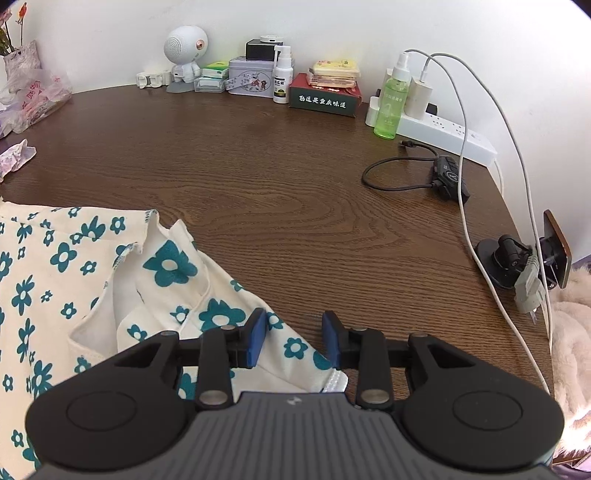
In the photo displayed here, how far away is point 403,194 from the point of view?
0.270m

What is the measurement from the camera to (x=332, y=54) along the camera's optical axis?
0.394 meters

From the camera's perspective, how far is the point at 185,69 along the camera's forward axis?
1.341 ft

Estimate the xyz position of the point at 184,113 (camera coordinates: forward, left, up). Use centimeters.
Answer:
(35.7, 16.9, 20.8)

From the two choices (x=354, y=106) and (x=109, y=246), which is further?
(x=354, y=106)

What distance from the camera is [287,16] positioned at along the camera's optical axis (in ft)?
1.157

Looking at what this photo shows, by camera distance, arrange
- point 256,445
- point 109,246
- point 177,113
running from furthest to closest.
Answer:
point 177,113, point 109,246, point 256,445

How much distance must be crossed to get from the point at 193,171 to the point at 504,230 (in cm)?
35.2

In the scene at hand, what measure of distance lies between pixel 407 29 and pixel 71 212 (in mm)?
532

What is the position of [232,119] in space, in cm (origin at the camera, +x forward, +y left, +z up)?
(34.6, 8.9, 18.1)

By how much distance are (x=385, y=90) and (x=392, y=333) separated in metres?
0.308

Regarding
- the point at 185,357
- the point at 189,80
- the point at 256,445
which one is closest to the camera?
the point at 256,445

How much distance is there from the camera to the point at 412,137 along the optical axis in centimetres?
35.3

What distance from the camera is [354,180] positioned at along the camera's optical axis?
0.273 m

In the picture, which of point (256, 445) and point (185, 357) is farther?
point (185, 357)

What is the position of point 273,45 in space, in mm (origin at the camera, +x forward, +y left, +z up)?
(355, 37, 331)

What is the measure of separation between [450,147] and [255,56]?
34.4 cm

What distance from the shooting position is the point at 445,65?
34.6 centimetres

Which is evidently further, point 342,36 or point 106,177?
point 342,36

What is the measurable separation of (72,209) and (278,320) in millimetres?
211

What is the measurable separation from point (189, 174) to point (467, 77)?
0.480m

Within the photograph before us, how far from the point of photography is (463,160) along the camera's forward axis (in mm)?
349

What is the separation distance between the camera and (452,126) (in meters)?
0.361
